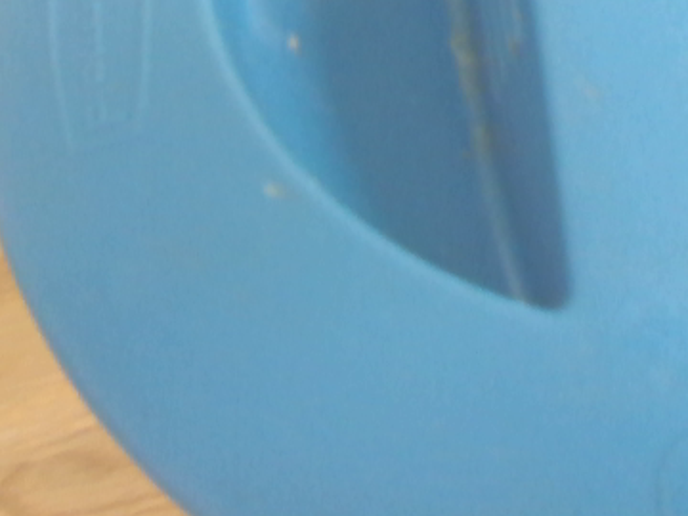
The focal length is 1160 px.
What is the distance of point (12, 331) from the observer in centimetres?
38.2

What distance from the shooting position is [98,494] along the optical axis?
358mm

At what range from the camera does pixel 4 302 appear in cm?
38.6

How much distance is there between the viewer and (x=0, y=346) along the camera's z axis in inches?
14.94

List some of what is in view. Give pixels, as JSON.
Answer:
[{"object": "blue lid", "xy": [421, 255]}]
